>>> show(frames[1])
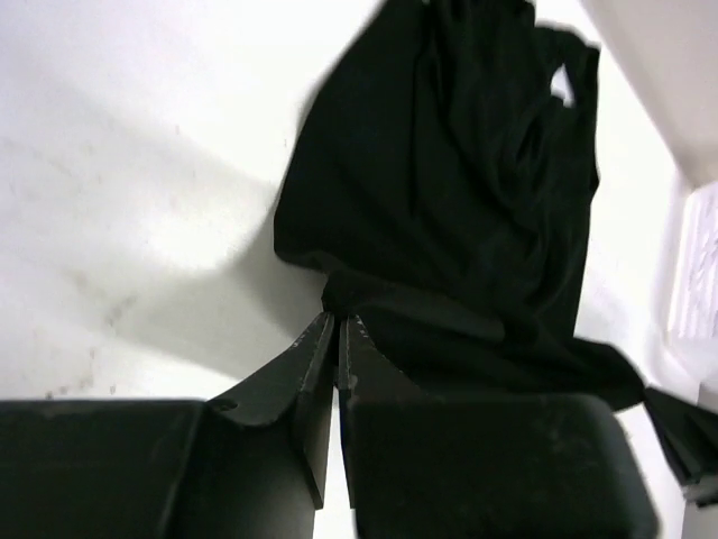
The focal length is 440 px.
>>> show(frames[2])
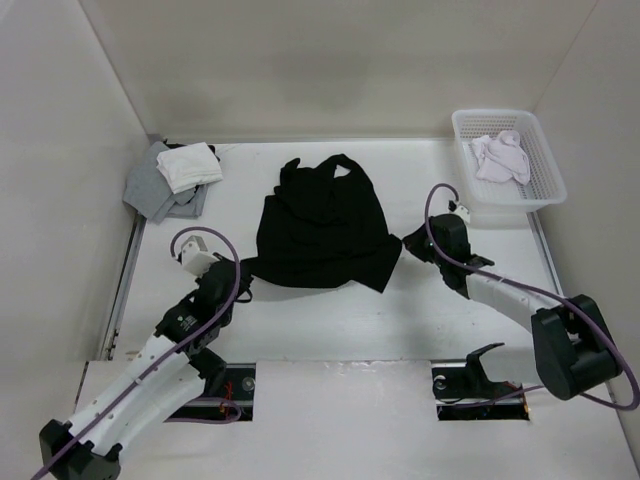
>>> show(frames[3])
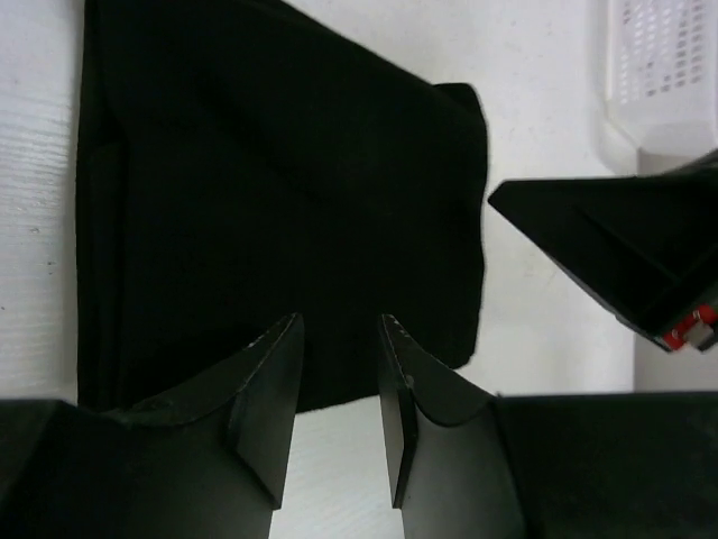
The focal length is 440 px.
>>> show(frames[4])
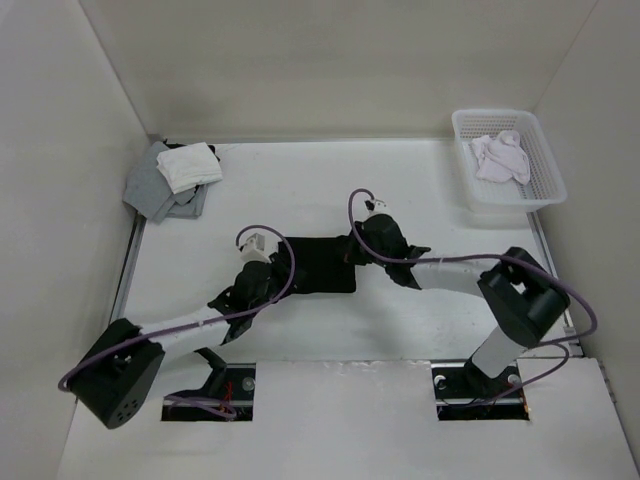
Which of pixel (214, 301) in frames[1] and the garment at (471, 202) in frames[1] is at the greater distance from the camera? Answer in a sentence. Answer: Of the two, pixel (214, 301) in frames[1] and the garment at (471, 202) in frames[1], the farther is the garment at (471, 202) in frames[1].
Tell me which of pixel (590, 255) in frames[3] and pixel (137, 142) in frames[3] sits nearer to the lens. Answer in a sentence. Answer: Between pixel (590, 255) in frames[3] and pixel (137, 142) in frames[3], the one closer to the camera is pixel (137, 142) in frames[3].
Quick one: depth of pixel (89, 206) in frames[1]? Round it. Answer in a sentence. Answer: Pixel (89, 206) in frames[1] lies at roughly 0.22 m from the camera.
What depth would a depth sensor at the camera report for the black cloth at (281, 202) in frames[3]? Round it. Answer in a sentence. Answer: The estimated depth of the black cloth at (281, 202) in frames[3] from the camera is 0.18 m.
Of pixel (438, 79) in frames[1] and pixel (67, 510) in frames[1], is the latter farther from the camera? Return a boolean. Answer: false
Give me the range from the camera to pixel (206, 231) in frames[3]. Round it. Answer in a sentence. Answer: Looking through the camera, pixel (206, 231) in frames[3] is about 0.16 m away.
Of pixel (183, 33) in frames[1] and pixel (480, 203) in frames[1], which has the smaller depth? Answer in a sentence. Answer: Of pixel (480, 203) in frames[1] and pixel (183, 33) in frames[1], the one nearer the lens is pixel (183, 33) in frames[1].
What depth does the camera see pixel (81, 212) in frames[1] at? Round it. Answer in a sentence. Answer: The picture puts pixel (81, 212) in frames[1] at a depth of 0.22 m.
